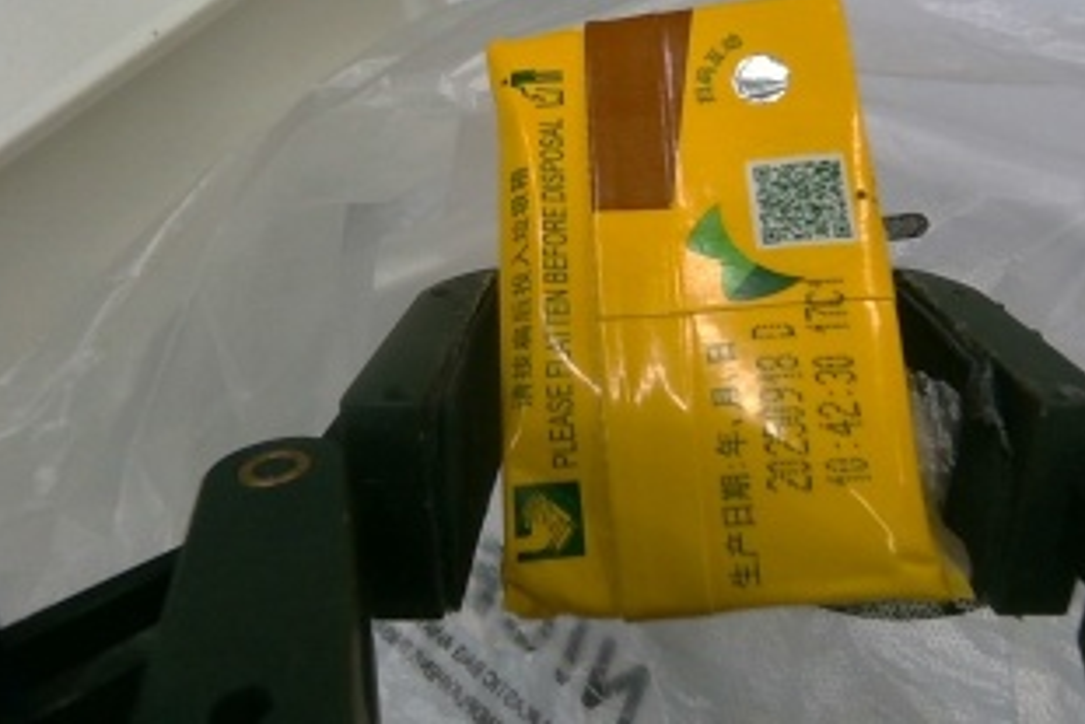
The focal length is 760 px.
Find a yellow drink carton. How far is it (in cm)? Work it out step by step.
Position in the image: (705, 306)
Endpoints: (716, 5), (739, 606)
Apparent size = sqrt((739 - 716)**2 + (606 - 5)**2) = 601 px
Physical size ~ 6.2 cm
Depth = focal length * physical size / apparent size = 760 * 6.2 / 601 = 7.8 cm
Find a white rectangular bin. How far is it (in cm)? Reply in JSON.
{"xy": [134, 43], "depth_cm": 12.6}
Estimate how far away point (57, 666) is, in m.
0.063
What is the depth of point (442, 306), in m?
0.090
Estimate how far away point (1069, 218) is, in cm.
17.3
